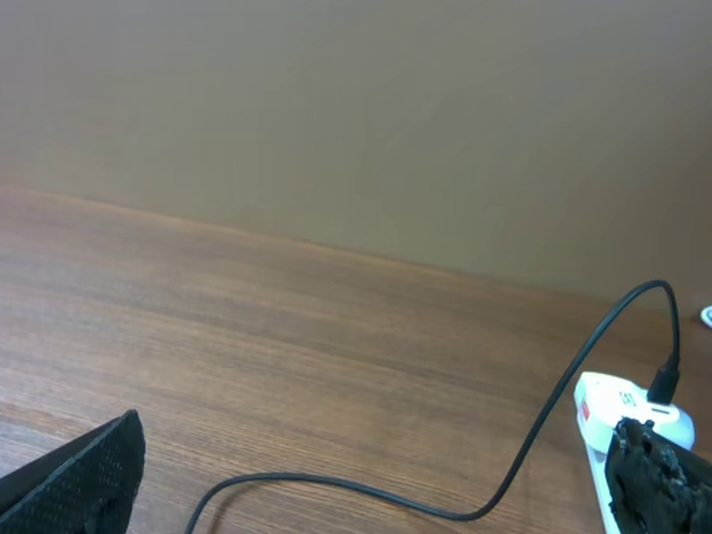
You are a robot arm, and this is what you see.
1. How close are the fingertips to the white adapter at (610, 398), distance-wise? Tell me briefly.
About 11.6 in.
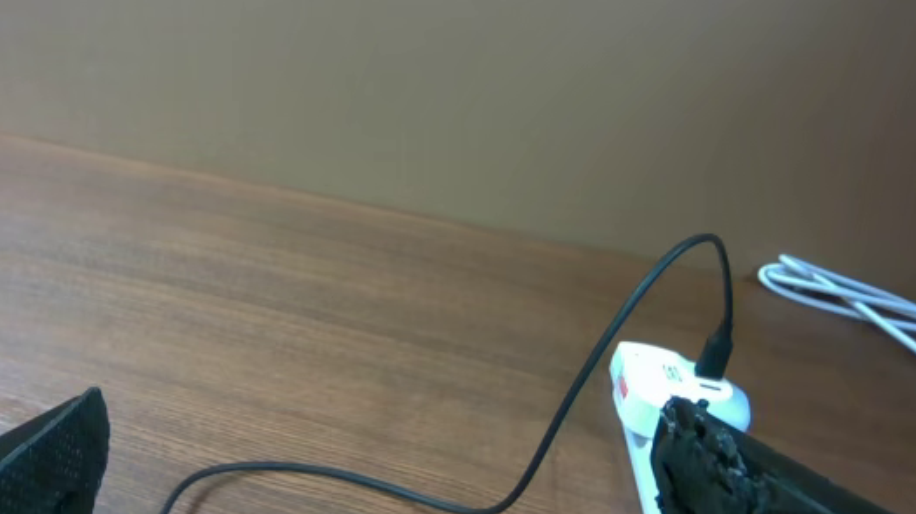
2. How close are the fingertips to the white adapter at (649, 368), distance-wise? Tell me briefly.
About 11.7 in.
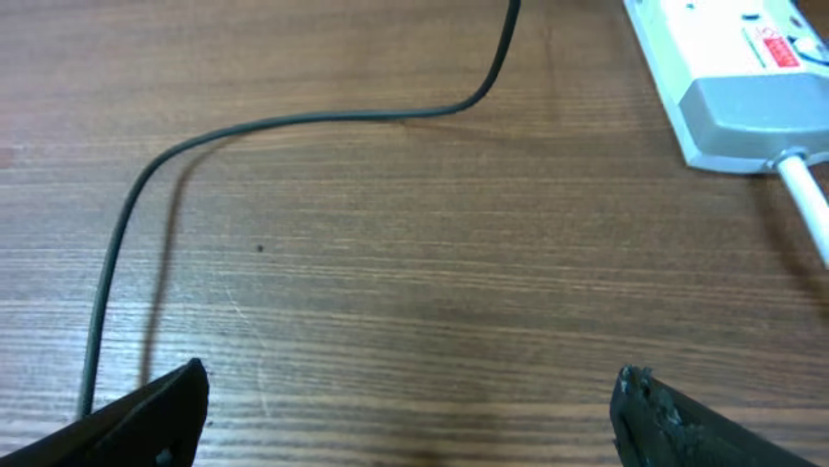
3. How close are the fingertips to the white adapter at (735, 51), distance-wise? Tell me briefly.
About 7.6 in.
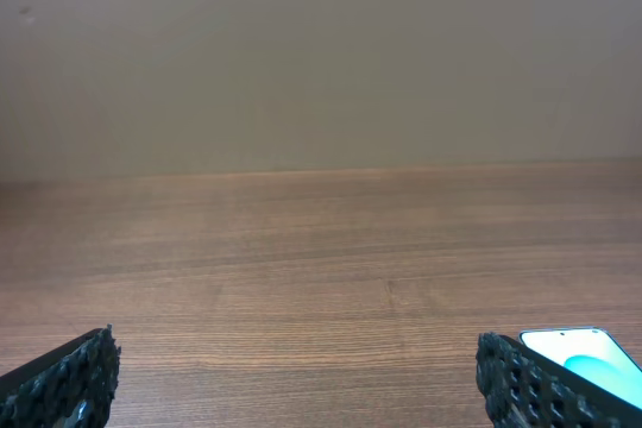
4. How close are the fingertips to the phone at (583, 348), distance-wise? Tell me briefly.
About 11.7 in.
